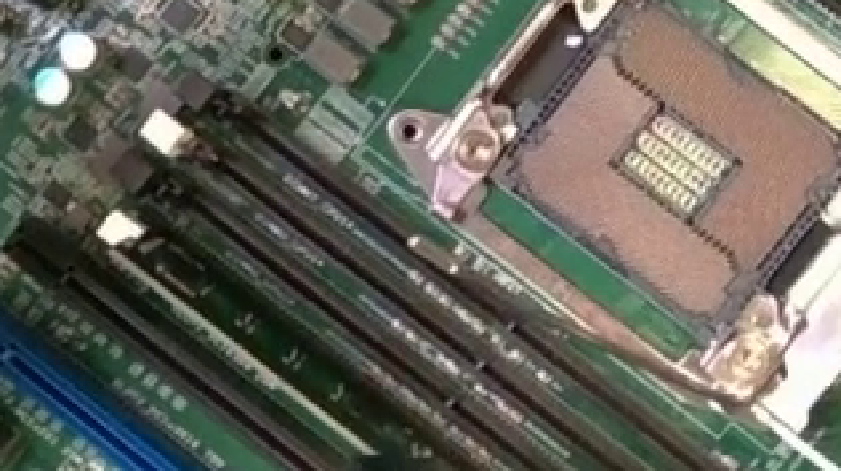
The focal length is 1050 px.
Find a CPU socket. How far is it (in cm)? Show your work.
Position in the image: (679, 153)
Endpoints: (566, 323), (797, 17)
Span in pixels = √((797 − 566)² + (323 − 17)²) = 383 px
Real span ≈ 7.9 cm
Depth = focal length × real span / span in pixels = 1050 × 7.9 / 383 = 21.7 cm
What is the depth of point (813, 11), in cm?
21.6
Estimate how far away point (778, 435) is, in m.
0.216
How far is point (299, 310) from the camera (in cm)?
22.1
